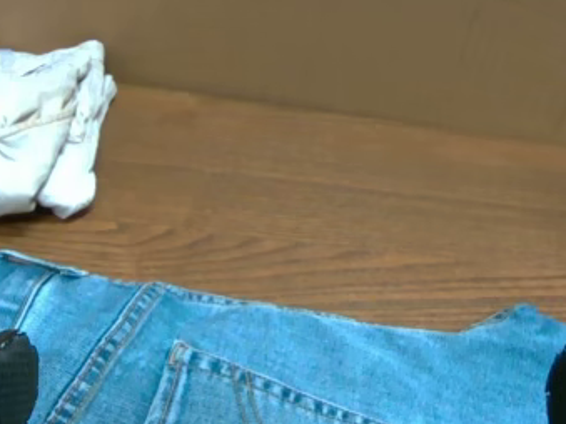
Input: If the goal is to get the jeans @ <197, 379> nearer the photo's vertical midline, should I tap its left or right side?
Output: left
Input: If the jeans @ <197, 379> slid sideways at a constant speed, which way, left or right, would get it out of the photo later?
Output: right
